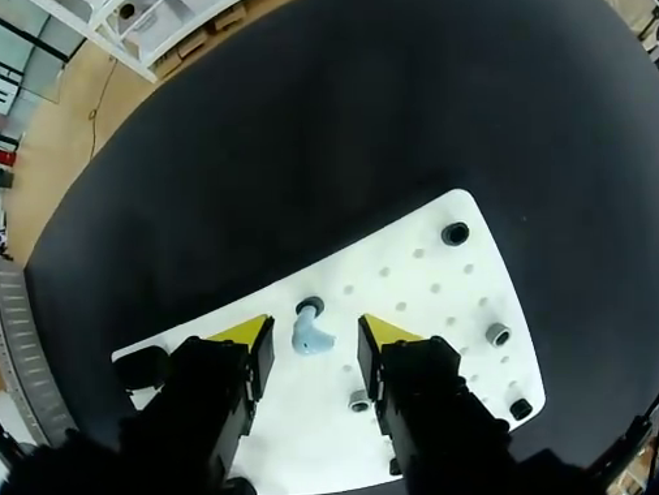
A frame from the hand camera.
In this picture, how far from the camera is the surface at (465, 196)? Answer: 13.0cm
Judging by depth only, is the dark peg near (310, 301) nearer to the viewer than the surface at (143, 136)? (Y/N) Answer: Y
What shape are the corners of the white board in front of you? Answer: Rounded
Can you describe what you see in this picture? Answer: My two gripper fingers are over a white board with small dimples, black and metallic round pieces and a small light-blue object on it, all on a dark surface.
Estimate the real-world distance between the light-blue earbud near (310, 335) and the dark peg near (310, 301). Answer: 2.8cm
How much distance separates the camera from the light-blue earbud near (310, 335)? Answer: 11.3cm
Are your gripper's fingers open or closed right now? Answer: My gripper's fingers are open, with a gap between them.
